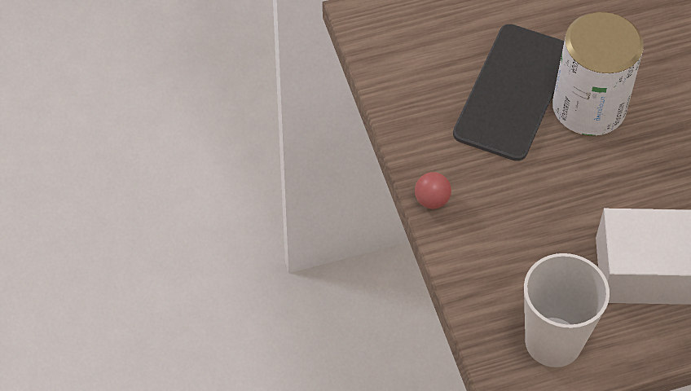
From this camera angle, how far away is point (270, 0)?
2.721 meters

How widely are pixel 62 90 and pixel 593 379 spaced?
1.429m

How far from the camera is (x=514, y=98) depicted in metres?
1.570

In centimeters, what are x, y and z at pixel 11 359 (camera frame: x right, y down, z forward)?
(-49.8, 24.4, 233.5)

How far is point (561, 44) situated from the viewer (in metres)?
1.609

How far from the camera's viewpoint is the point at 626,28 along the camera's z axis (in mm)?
1490

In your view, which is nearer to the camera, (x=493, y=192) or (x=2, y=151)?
(x=493, y=192)

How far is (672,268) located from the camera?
1.410m

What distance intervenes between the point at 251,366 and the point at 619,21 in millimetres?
1019

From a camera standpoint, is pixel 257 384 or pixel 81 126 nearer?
pixel 257 384

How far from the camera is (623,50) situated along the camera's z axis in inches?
58.07

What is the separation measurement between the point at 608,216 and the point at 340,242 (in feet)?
3.228

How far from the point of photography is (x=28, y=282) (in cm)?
240.8

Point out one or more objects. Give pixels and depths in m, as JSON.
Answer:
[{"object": "can", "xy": [596, 73], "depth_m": 1.469}, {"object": "ball", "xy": [433, 190], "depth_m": 1.480}]

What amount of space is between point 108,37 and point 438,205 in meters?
1.312

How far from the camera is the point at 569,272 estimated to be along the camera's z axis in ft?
4.543

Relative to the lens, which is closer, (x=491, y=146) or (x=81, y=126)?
(x=491, y=146)

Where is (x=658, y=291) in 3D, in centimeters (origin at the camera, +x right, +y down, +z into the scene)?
(28.6, 8.7, 143.2)
